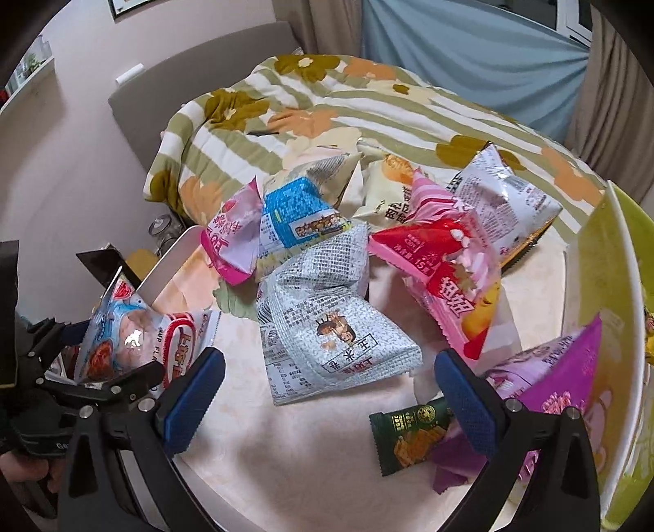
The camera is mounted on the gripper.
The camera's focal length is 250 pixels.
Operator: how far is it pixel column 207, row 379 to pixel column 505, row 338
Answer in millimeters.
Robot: 191 millimeters.
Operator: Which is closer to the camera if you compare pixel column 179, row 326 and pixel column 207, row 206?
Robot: Pixel column 179, row 326.
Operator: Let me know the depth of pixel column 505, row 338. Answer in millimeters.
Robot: 150 millimeters.
